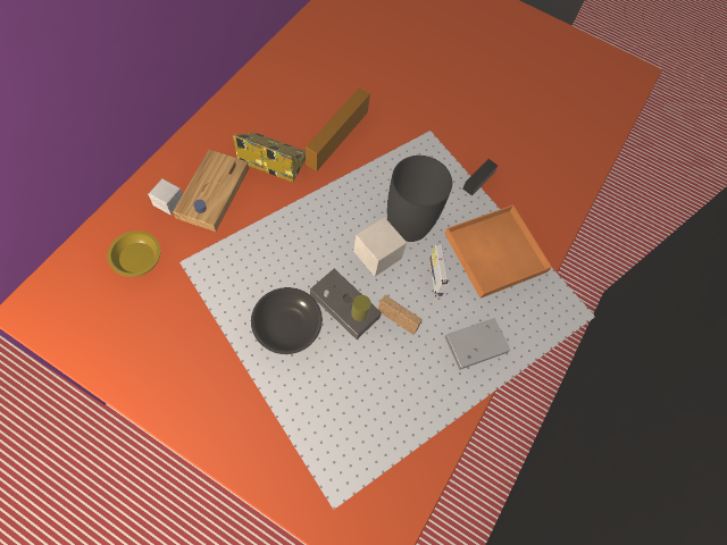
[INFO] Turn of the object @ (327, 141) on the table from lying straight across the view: 57 deg
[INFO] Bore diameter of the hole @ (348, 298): 0.016 metres
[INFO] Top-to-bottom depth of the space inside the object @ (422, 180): 0.113 metres
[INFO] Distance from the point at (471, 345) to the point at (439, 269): 0.119 metres
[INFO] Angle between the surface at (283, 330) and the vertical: 90 deg
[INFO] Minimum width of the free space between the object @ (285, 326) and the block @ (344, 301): 0.008 metres
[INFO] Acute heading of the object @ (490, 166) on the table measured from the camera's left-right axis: 49 deg
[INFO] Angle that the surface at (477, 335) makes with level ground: 0 deg
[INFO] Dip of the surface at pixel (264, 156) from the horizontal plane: 90 deg
